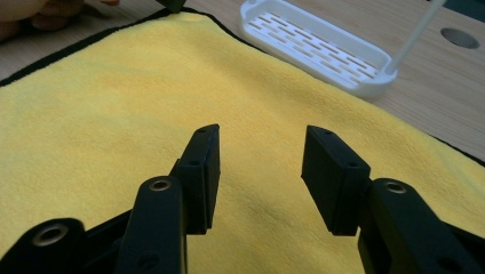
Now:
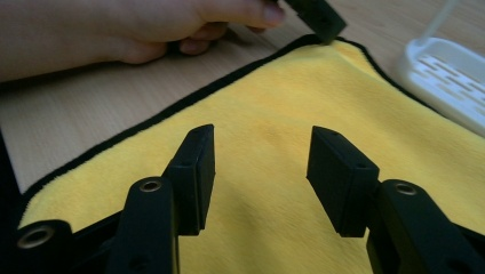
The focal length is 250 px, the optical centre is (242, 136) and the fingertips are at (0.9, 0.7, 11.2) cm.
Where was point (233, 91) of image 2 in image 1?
[87, 54]
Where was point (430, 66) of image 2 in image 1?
[266, 20]
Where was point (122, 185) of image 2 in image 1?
out of view
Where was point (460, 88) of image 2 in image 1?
[286, 34]
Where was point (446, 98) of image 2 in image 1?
[273, 42]
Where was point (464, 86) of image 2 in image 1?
[290, 32]
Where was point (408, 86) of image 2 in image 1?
[246, 36]
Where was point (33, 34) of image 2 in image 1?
out of view
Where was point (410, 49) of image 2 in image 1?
[243, 7]
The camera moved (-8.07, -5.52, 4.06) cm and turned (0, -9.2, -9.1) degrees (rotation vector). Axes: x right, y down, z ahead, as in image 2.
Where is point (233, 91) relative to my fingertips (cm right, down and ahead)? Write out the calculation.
Match in image 1: (87, 54)
Lens distortion: small
Without the rotation = (87, 54) rotated by (0, 9.2, 9.1) degrees = (151, 42)
Disparity in x = 151 - 233 = -82 px
Pixels from centre = 151 - 242 = -91 px
Depth = (focal length × move right - pixels from centre × move ahead) / disparity = (250 × (-8.07) - (-91) × 4.06) / (-82) = (-2017.5 - (-369.46)) / (-82) = -1648.04 / (-82) = 20.1 cm
Right of the camera = (x - centre x) × depth / focal length = (233 - 242) × 20.1 / 250 = -0.7 cm
Down from the camera = (y - centre y) × depth / focal length = (91 - 136) × 20.1 / 250 = -3.6 cm
From the fingertips = (right, down, depth) - fingertips = (-0.7, -3.6, 20.1) - (0.9, 0.7, 11.2) = (-1.6, -4.3, 8.9) cm
Between the fingers? no
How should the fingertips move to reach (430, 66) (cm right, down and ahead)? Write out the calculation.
Match in image 1: (266, 20)
Lens distortion: small
Without the rotation = (266, 20) rotated by (0, 9.2, 9.1) degrees = (326, 25)
Disparity in x = 326 - 430 = -104 px
Pixels from centre = 326 - 242 = 84 px
Depth = (focal length × move right - pixels from centre × move ahead) / disparity = (250 × (-8.07) - 84 × 4.06) / (-104) = (-2017.5 - 341.04) / (-104) = -2358.54 / (-104) = 22.7 cm
Right of the camera ≈ 17.4 cm
Down from the camera ≈ -6.5 cm
From the fingertips = (right, down, depth) - fingertips = (17.4, -6.5, 22.7) - (0.9, 0.7, 11.2) = (16.5, -7.2, 11.5) cm
Between the fingers? no
